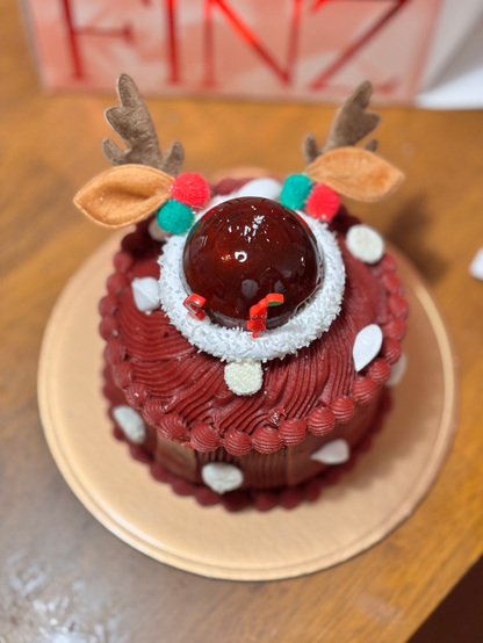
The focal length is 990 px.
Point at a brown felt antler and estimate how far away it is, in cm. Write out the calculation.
Location: (132, 168)
Edge pixels: (119, 226), (134, 82)
Apparent size = √((134 - 119)² + (226 - 82)²) = 145 px
Physical size ≈ 7.3 cm
Depth = focal length × physical size / apparent size = 990 × 7.3 / 145 = 49.8 cm
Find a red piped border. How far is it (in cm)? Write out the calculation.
Location: (261, 435)
Edge pixels: (106, 359), (387, 380)
Apparent size = √((387 - 106)² + (380 - 359)²) = 282 px
Physical size ≈ 14.1 cm
Depth = focal length × physical size / apparent size = 990 × 14.1 / 282 = 49.5 cm
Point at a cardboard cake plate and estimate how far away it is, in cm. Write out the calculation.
Location: (247, 528)
Edge pixels: (45, 434), (435, 472)
Apparent size = √((435 - 45)² + (472 - 434)²) = 392 px
Physical size ≈ 22.8 cm
Depth = focal length × physical size / apparent size = 990 × 22.8 / 392 = 57.6 cm
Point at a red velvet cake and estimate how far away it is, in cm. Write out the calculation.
Location: (246, 312)
Edge pixels: (124, 76), (267, 507)
Apparent size = √((267 - 124)² + (507 - 76)²) = 454 px
Physical size ≈ 22.8 cm
Depth = focal length × physical size / apparent size = 990 × 22.8 / 454 = 49.7 cm
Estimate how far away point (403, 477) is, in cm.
58.0
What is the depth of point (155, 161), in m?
0.51
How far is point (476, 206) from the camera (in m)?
0.70
